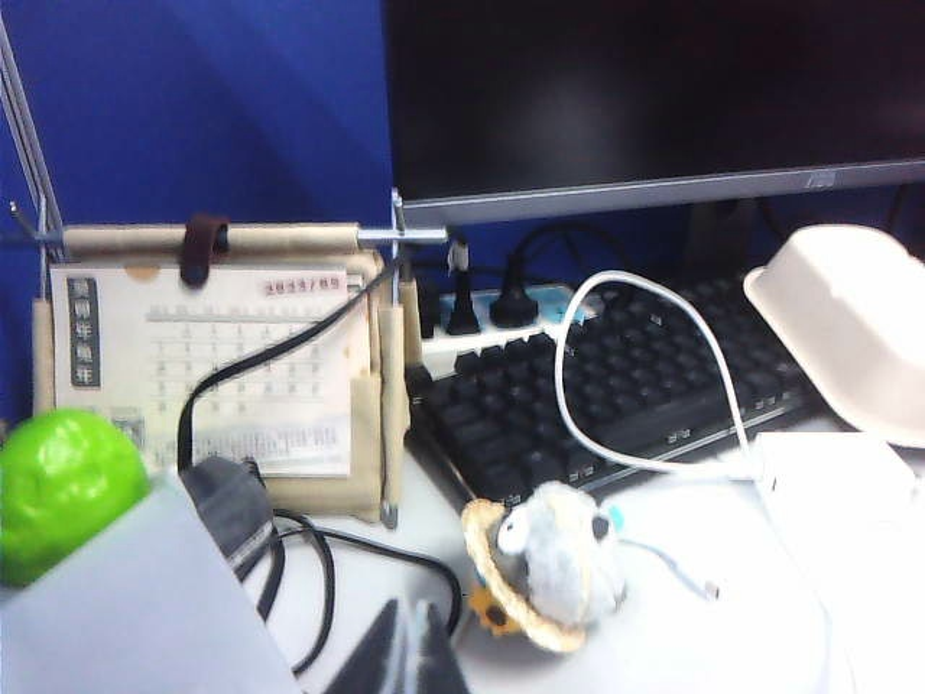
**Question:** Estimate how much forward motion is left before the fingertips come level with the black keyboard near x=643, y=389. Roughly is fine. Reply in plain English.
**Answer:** To be level with the black keyboard near x=643, y=389, the gripper must still advance 28 cm.

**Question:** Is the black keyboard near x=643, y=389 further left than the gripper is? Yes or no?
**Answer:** no

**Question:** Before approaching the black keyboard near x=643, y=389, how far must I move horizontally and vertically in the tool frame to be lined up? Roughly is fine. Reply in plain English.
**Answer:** The alignment correction needed for the black keyboard near x=643, y=389 in the gripper's frame is 11 cm right and 14 cm down.

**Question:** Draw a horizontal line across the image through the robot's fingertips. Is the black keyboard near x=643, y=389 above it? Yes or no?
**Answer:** Yes.

